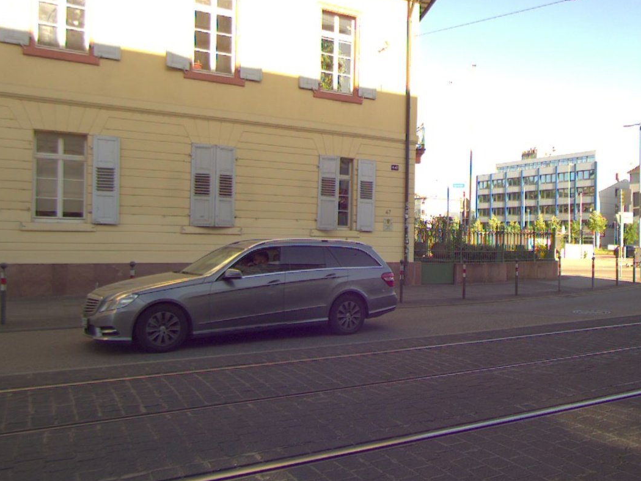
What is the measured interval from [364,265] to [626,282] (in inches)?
519

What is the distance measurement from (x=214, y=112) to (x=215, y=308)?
8372mm

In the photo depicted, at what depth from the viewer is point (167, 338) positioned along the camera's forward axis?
9134 mm

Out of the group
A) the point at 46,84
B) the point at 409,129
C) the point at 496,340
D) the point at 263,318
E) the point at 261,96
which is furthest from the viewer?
the point at 409,129

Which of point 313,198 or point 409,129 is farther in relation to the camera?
point 409,129

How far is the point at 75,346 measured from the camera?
28.6 feet

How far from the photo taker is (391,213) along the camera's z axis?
1827 cm

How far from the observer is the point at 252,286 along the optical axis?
8989 millimetres

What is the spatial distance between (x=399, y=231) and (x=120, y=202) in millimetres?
7851

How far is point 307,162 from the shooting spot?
17.1 meters

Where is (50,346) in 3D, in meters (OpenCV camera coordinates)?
(-3.65, 1.39, 8.85)

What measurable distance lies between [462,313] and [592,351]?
4438 mm

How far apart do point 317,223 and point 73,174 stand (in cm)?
618

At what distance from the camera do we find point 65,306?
12.8m

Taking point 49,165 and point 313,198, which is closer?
point 49,165

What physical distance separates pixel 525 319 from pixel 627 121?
103 feet

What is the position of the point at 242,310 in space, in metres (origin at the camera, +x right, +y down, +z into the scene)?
(-1.08, 0.97, 8.90)

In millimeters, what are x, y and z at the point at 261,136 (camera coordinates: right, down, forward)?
(-1556, -2705, 16609)

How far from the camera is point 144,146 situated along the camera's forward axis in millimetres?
15452

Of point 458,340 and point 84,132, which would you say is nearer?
point 458,340

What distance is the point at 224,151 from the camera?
16.1 meters

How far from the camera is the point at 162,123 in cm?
1563

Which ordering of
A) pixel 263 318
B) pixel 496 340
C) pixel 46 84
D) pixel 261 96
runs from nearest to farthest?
pixel 496 340 < pixel 263 318 < pixel 46 84 < pixel 261 96
